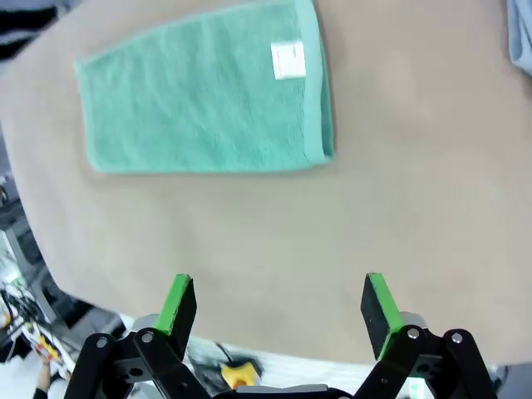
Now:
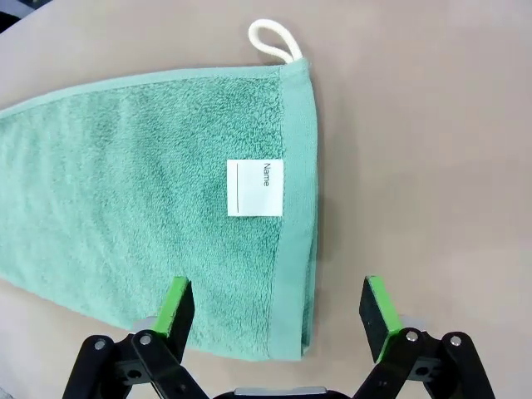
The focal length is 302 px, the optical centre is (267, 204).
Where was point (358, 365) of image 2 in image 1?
[370, 175]
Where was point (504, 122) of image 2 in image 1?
[440, 8]
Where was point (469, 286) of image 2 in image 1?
[436, 114]
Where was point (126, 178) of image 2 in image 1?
[212, 69]
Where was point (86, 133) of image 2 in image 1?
[180, 48]
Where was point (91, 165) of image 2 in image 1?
[186, 67]
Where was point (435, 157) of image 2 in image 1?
[393, 32]
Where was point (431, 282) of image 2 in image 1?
[407, 110]
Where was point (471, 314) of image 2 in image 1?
[444, 137]
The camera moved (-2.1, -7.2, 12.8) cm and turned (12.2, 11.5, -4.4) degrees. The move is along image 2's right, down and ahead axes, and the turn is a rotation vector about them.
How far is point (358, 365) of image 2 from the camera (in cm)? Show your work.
Match in image 1: (370, 175)
Lens distortion: too large to triangulate
Estimated depth ≈ 18.6 cm
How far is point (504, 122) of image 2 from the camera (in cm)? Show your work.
Match in image 1: (440, 8)
Lens distortion: too large to triangulate
Estimated depth ≈ 13.9 cm
